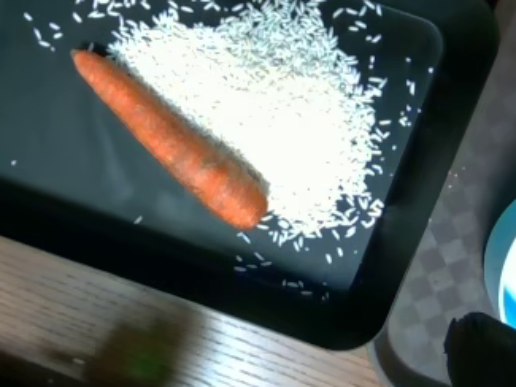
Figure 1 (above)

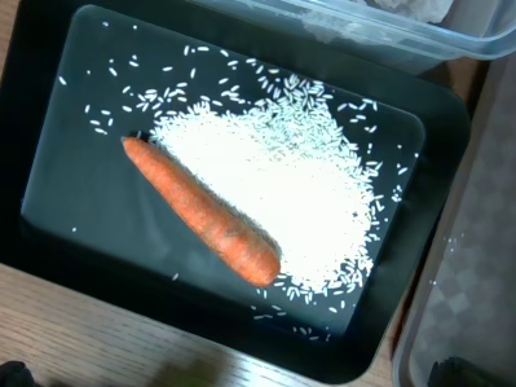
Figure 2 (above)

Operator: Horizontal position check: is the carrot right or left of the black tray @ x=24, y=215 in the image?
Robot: Right.
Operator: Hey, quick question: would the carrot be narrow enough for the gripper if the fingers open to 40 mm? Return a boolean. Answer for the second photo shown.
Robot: True
